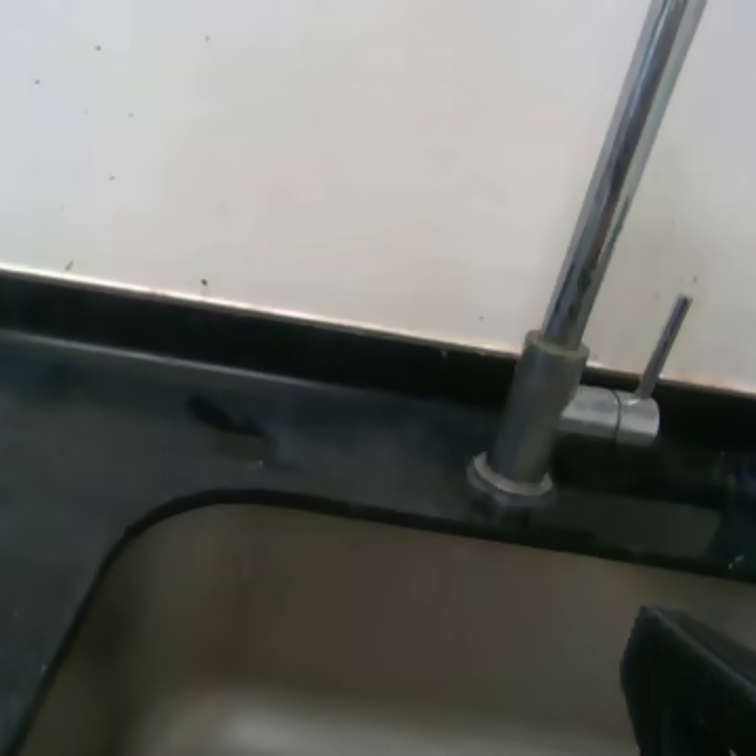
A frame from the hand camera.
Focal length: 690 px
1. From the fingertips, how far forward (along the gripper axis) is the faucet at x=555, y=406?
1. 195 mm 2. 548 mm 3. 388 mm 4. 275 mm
4
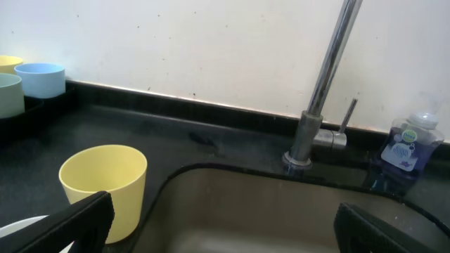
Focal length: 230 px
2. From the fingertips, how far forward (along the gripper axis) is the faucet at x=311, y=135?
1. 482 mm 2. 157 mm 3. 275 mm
3
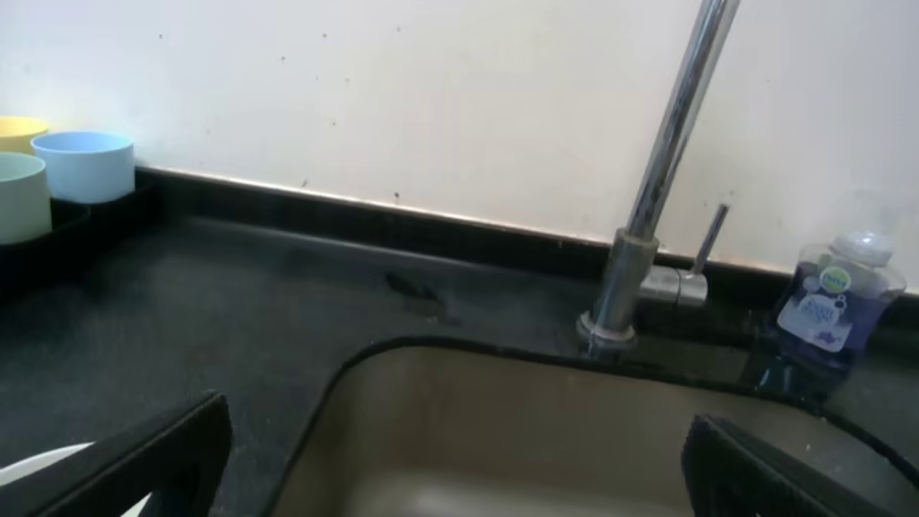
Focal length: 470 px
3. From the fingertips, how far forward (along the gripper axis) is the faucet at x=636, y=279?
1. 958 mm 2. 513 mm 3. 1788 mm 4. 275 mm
4
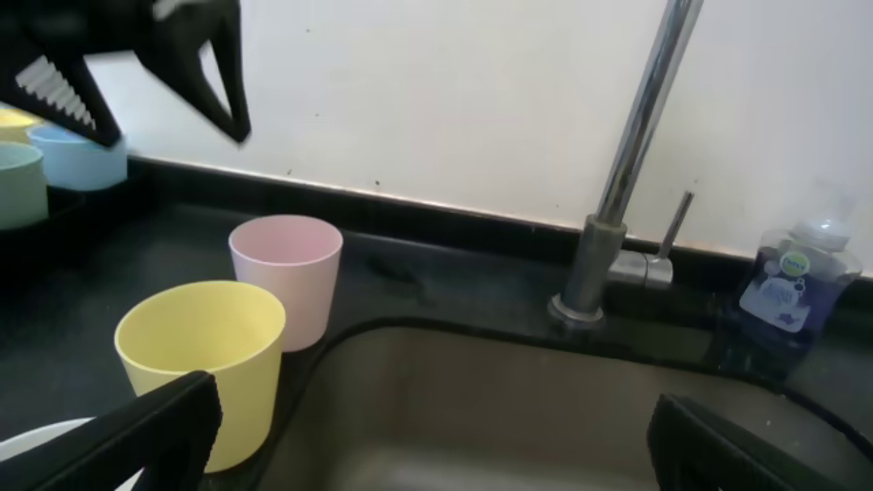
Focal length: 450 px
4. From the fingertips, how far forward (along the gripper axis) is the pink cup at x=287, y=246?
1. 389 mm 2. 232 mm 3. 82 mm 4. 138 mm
2
